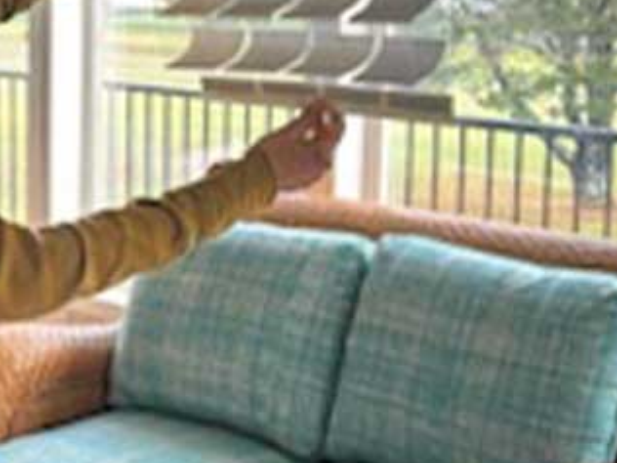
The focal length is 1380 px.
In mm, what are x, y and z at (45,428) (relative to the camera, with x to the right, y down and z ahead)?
(-585, 441, 3067)

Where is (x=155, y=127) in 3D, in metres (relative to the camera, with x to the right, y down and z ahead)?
(-0.45, -0.30, 4.05)

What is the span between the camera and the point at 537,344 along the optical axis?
263cm

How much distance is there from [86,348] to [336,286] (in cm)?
66

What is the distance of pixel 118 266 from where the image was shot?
56.1 inches

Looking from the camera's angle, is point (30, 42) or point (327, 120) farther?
point (30, 42)

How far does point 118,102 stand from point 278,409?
1.48 meters

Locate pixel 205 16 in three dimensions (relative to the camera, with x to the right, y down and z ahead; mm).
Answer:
(-128, -270, 1726)

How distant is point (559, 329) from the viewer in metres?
2.62

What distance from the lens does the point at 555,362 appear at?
2605 mm

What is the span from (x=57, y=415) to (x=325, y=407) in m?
0.64

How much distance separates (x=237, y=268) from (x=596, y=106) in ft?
2.87

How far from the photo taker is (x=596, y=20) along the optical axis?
3087 mm

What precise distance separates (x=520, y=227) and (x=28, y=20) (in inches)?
66.3

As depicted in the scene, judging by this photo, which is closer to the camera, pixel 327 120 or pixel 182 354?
pixel 327 120

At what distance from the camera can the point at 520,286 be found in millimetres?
2715

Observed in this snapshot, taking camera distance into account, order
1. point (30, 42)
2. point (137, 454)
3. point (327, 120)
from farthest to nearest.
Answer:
point (30, 42) > point (137, 454) > point (327, 120)

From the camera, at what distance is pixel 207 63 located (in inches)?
67.8

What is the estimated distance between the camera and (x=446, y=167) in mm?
3433

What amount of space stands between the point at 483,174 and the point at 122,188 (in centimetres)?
125

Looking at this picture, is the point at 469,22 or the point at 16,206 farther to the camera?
the point at 16,206

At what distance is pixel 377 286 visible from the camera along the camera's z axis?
9.39ft

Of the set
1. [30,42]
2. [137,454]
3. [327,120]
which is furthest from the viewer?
[30,42]
